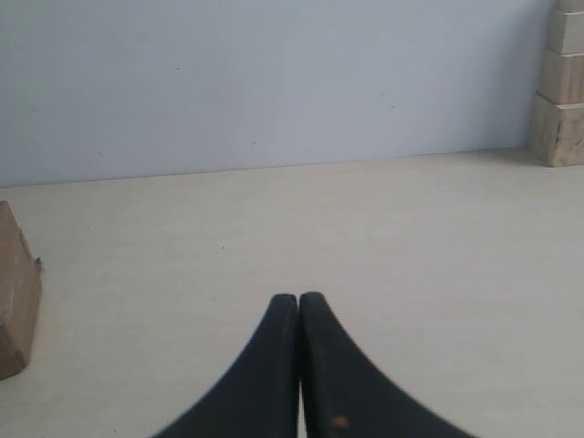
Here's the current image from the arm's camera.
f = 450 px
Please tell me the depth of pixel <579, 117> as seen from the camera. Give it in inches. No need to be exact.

23 in

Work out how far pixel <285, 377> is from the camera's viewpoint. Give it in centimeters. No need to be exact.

8 cm

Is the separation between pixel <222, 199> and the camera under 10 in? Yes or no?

no

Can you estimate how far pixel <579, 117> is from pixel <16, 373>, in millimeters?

679 mm

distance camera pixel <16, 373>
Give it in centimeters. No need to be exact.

38 cm

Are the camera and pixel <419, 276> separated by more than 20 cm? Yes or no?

yes

